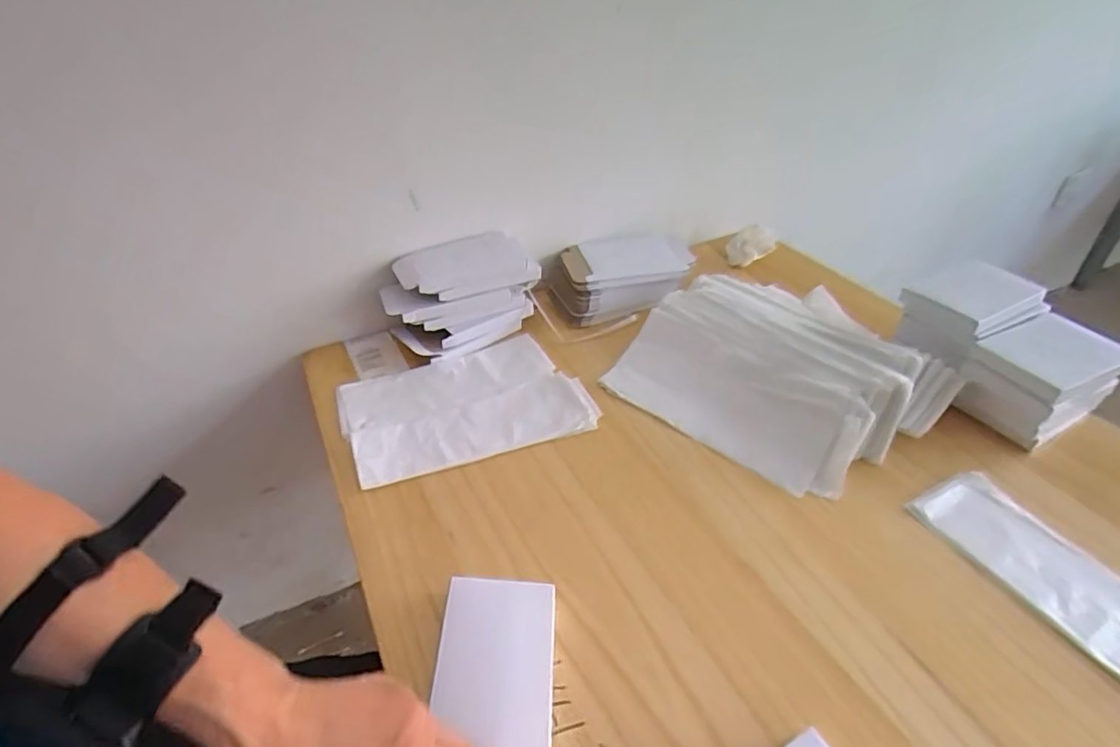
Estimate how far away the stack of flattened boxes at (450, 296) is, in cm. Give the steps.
Opposite edges: (384, 310), (541, 270)
Physical span ~ 21.0 cm
Apparent span = sqrt((541 - 384)**2 + (310 - 270)**2) = 162 px
Focal length ~ 580 px
Depth = focal length * physical span / apparent span = 580 * 21.0 / 162 = 75.2 cm
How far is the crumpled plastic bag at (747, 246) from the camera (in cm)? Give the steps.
Opposite edges: (726, 260), (773, 233)
Physical span ~ 8.5 cm
Apparent span = sqrt((773 - 726)**2 + (260 - 233)**2) = 54 px
Depth = focal length * physical span / apparent span = 580 * 8.5 / 54 = 91.3 cm
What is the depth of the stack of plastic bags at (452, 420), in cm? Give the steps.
Opposite edges: (348, 442), (578, 379)
Physical span ~ 27.0 cm
Apparent span = sqrt((578 - 348)**2 + (442 - 379)**2) = 238 px
Depth = focal length * physical span / apparent span = 580 * 27.0 / 238 = 65.8 cm
